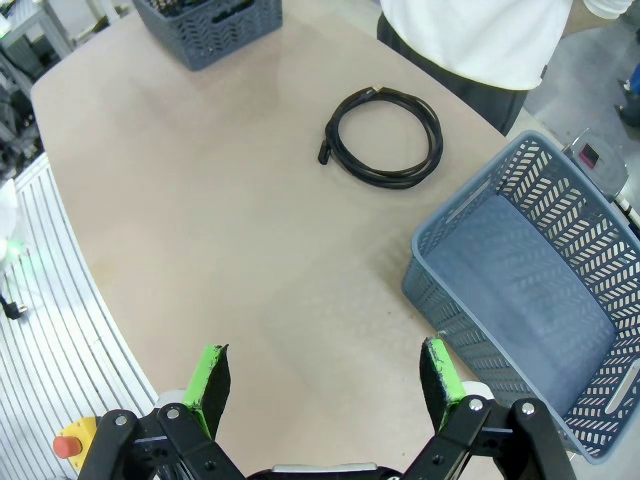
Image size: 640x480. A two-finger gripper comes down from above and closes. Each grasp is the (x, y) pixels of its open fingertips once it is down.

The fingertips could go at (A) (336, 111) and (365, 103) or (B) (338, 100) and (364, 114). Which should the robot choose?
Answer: B

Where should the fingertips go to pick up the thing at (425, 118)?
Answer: [[421, 143], [446, 149]]

